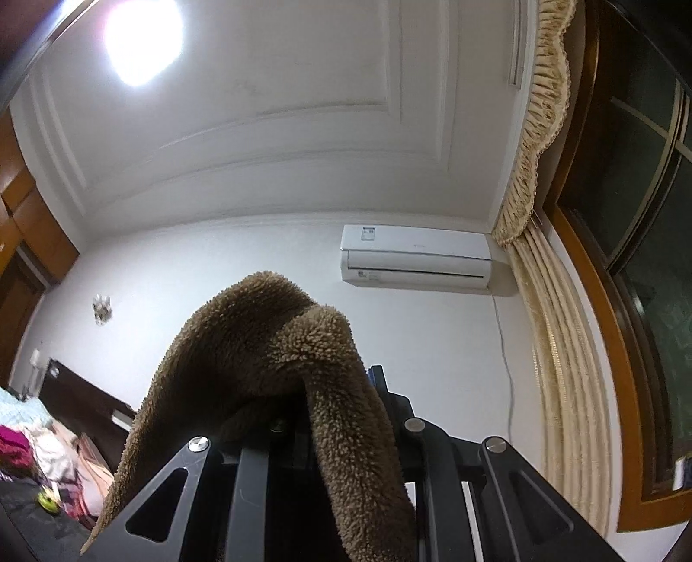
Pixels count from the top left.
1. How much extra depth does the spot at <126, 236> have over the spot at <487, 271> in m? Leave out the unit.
0.77
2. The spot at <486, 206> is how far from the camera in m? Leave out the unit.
1.73
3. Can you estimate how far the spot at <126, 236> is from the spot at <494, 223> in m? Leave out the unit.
3.65
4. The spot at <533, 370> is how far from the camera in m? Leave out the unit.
1.18
